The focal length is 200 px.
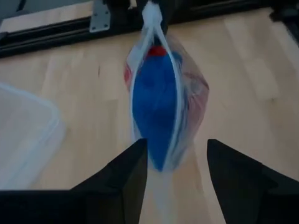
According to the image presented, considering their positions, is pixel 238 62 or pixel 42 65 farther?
pixel 42 65

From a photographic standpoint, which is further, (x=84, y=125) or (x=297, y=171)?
(x=84, y=125)

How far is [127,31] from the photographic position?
49.7 cm

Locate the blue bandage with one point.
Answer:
(155,106)

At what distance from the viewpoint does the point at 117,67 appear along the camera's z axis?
45.0 cm

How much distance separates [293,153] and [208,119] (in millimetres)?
141

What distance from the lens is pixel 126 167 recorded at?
7.3 centimetres

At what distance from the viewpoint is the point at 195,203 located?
11.55 inches

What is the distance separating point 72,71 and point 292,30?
19.18 inches

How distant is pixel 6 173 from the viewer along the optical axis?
0.370 metres

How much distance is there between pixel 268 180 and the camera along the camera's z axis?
2.42 inches

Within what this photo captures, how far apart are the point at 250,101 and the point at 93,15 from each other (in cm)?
43.4

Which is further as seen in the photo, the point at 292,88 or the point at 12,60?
the point at 12,60

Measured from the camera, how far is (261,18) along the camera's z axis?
1.471 feet

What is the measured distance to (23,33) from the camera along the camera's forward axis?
54.5 centimetres

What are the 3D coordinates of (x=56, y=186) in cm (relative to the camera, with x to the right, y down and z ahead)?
(-15.7, 12.6, 34.6)

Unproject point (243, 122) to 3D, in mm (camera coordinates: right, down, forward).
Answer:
(163, 18, 341)

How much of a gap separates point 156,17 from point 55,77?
38.7 centimetres
